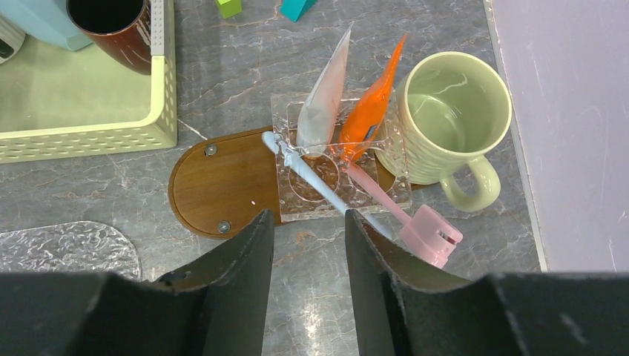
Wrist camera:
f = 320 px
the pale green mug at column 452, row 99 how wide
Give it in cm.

8.2 centimeters.

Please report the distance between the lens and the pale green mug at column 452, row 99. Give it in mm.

322 millimeters.

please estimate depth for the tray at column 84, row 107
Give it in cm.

34.2 centimeters.

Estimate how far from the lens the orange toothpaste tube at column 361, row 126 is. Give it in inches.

9.2 inches.

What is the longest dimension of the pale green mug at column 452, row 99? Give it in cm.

13.7 centimeters.

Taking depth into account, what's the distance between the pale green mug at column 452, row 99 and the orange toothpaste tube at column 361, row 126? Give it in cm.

14.4 centimeters.

